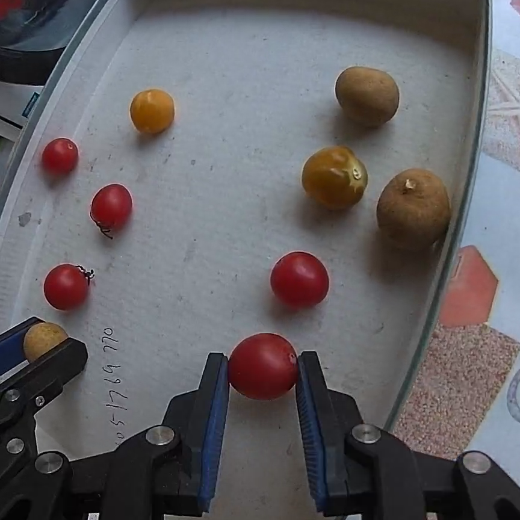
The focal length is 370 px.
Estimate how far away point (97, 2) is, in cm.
16.3
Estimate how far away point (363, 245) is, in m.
0.135
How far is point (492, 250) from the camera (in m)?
0.123
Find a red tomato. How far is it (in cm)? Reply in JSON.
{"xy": [263, 370], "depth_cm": 11.2}
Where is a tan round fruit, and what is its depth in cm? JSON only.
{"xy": [414, 201], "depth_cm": 10.8}
